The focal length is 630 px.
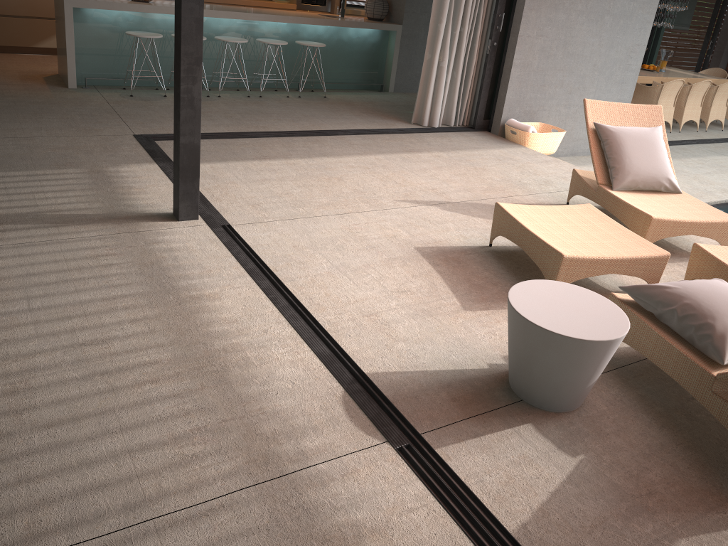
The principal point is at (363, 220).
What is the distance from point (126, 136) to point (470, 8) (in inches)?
146

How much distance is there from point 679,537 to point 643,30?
6.98 m

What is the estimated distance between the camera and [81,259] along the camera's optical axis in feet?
10.4

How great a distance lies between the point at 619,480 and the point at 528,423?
37cm

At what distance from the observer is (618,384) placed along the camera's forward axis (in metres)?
2.74

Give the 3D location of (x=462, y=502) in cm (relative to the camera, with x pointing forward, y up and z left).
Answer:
(198, -89, -31)

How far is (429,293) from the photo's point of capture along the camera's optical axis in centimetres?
332

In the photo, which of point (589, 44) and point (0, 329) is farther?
point (589, 44)

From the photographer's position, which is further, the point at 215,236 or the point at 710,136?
the point at 710,136

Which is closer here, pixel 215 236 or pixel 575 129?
pixel 215 236

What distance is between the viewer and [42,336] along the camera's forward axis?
2530 mm

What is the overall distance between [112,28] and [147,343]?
17.1 feet

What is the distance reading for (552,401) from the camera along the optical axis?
8.12ft

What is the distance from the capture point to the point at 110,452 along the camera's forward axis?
6.58 ft

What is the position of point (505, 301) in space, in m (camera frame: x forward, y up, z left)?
(3.34, -0.43, -0.75)

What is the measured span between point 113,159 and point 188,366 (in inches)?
106

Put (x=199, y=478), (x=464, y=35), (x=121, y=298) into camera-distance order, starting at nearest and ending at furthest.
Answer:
(x=199, y=478) < (x=121, y=298) < (x=464, y=35)

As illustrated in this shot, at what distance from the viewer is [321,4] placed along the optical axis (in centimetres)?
988

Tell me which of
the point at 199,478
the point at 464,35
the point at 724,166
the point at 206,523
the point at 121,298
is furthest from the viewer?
the point at 724,166

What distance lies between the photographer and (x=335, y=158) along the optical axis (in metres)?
5.43

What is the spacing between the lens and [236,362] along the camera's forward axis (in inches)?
99.3

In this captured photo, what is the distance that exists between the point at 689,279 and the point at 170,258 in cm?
297

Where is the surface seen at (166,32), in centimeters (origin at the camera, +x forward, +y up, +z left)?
(705, 211, 221)
